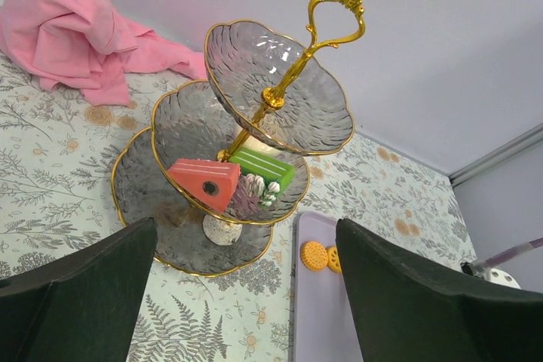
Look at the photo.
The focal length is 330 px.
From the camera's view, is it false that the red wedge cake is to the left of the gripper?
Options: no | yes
no

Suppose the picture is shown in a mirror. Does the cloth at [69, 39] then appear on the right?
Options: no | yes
yes

